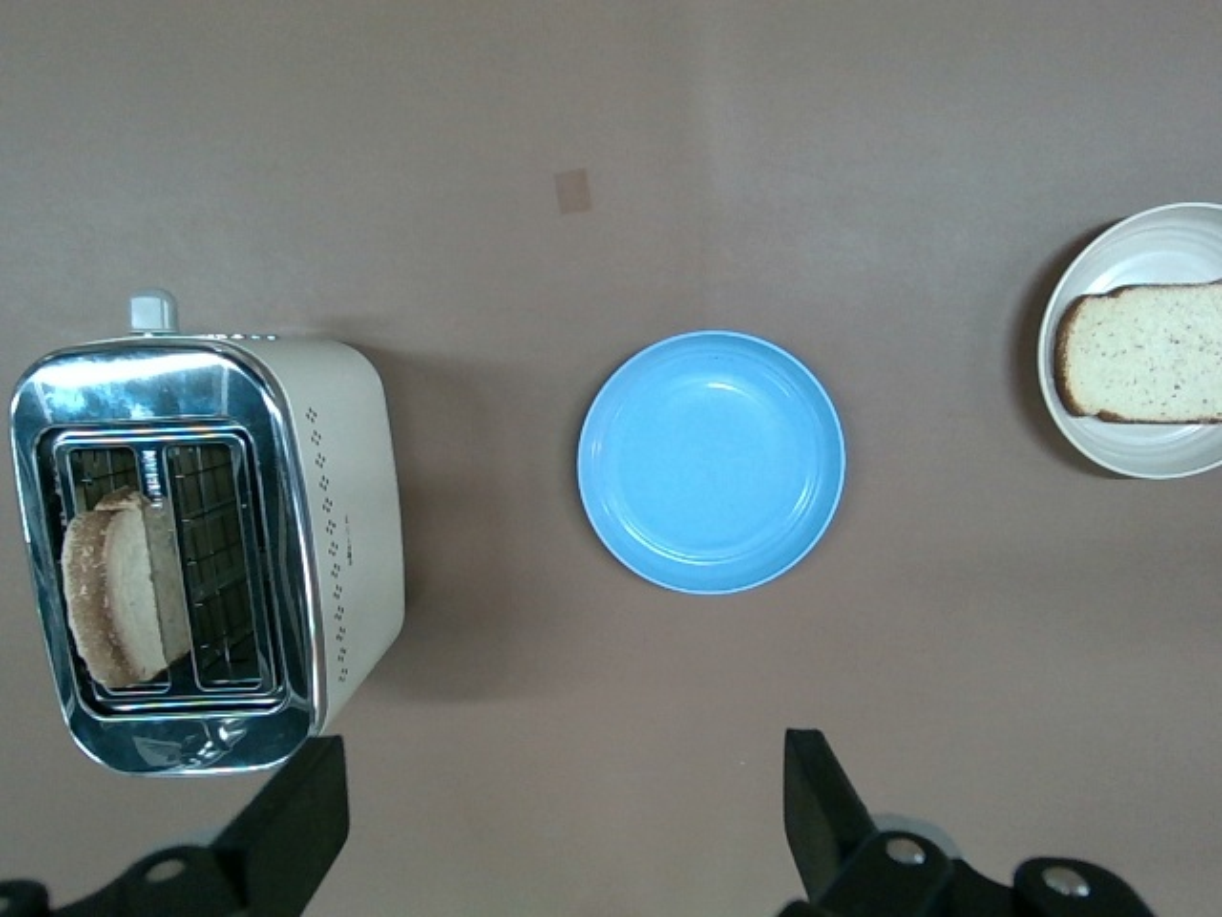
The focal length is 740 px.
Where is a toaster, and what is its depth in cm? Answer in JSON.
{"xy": [252, 438], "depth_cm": 39.0}
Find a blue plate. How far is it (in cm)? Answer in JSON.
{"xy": [711, 453], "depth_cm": 56.6}
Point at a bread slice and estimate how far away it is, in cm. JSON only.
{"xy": [1138, 348], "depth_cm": 54.1}
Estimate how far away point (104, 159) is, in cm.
54.1
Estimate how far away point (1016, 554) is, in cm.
58.7
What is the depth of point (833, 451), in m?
0.557
